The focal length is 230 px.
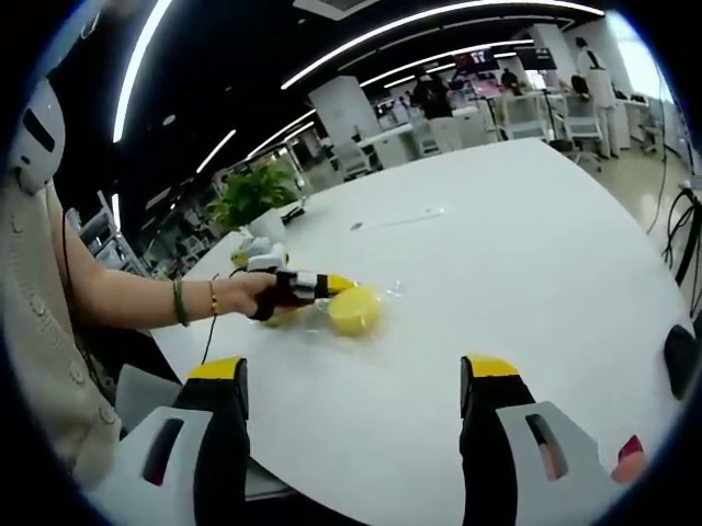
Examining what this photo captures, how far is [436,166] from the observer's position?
82.8 cm

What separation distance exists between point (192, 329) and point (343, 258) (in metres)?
0.58

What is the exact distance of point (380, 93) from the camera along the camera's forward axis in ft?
16.02

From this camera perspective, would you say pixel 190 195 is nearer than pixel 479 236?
No

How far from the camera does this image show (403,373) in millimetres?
249

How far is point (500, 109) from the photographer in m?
1.65

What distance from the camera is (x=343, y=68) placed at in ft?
14.19

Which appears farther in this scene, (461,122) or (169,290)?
(461,122)

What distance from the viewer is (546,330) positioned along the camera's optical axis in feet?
0.61

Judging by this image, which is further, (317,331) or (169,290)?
(317,331)

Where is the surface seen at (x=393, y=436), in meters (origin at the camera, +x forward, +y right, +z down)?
(0.186, 0.042, 0.184)

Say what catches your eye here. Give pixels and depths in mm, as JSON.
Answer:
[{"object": "yellow block", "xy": [353, 310], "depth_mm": 324}]

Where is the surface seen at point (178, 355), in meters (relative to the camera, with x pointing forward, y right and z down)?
(0.525, -0.544, 0.302)

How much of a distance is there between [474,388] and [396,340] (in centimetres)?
23.2

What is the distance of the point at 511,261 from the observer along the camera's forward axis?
29.7 cm

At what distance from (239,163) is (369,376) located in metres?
6.00

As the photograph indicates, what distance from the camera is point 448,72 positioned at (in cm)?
368.4

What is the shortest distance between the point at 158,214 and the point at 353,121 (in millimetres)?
5445
